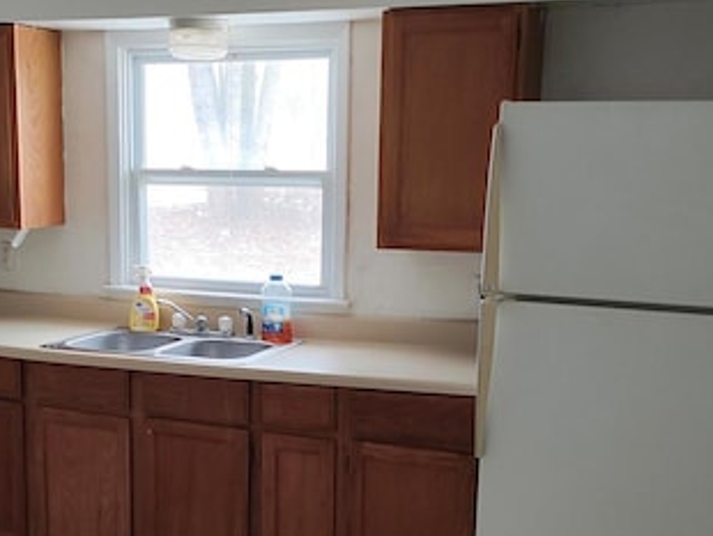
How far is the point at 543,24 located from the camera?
3.47 m

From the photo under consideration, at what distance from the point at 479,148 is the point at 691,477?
117cm

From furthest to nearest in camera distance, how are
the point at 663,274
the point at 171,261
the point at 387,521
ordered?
the point at 171,261
the point at 387,521
the point at 663,274

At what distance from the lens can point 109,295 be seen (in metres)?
4.16

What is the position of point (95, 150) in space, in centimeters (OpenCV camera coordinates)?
(-102, -46, 413)

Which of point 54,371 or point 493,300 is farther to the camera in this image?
point 54,371

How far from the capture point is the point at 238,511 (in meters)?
3.41

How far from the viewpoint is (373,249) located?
12.5 feet

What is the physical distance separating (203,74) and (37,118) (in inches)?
25.6

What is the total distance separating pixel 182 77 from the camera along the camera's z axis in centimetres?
404

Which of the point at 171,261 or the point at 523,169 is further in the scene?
the point at 171,261

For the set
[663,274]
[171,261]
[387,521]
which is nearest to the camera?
[663,274]

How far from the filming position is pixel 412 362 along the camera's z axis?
11.3 feet

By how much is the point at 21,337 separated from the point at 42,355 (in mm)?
281

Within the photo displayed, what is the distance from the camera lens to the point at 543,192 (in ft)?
9.32

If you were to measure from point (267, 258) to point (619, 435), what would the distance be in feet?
5.31

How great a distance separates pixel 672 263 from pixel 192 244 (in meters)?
1.96

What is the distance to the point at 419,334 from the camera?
3752 mm

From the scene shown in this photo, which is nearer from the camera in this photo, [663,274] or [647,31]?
[663,274]

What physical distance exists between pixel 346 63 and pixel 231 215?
0.71 m

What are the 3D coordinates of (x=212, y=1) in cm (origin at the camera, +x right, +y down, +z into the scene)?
(-48, -88, 357)

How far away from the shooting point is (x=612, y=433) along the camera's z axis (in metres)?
2.82

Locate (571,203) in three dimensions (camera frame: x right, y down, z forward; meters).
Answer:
(0.54, -0.16, 2.82)
